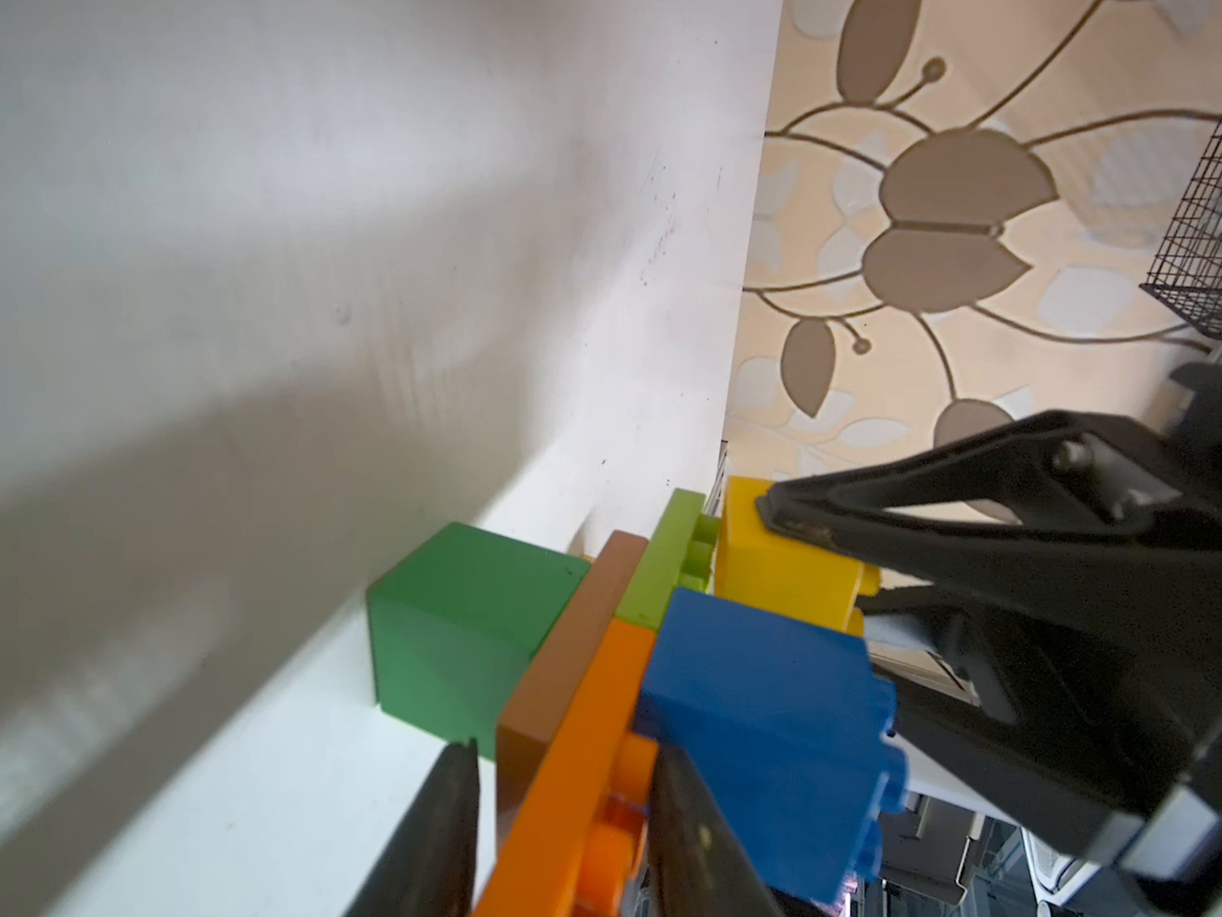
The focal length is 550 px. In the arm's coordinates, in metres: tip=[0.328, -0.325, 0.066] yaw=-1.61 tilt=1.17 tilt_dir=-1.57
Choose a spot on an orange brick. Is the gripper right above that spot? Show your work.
Orange brick: pixel (579, 739)
Spot straight below the gripper: (345, 683)
Error right in the image ~ -0.006 m, after correcting for the viewing angle (in raw pixels, the point is right of the landing spot)
Error up in the image ~ 0.015 m, after correcting for the viewing angle (in raw pixels, the point is below the landing spot)
Image right, in the arm's axes = (cos(yaw), sin(yaw)) = (cos(-1.61), sin(-1.61)) = (-0.039, -0.999)
Image up, in the arm's axes = (-sin(yaw), cos(yaw)) = (0.999, -0.039)
Move = error right * image right + error up * image up = -0.006 * (-0.039, -0.999) + 0.015 * (0.999, -0.039) = (0.015, 0.005) m
New position = tip + move = (0.328, -0.325) + (0.015, 0.005) = (0.343, -0.320) m
Length of the move = sqrt(0.015**2 + 0.005**2) = 0.016 m
Lined up (within 0.02 m)? 0.016 < 0.02, so yes
